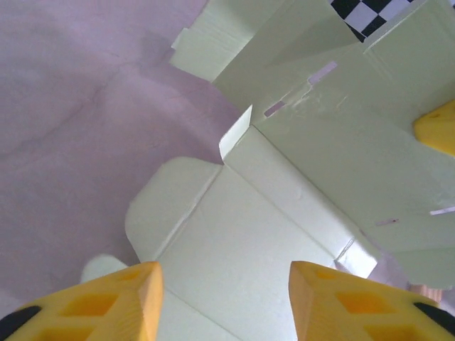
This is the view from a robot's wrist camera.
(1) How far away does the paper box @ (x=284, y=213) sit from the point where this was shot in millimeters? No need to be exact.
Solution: 237 millimeters
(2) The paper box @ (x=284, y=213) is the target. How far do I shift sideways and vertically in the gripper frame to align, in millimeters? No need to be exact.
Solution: right: 52 millimeters, then down: 64 millimeters
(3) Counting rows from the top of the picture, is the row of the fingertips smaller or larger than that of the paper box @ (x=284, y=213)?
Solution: larger
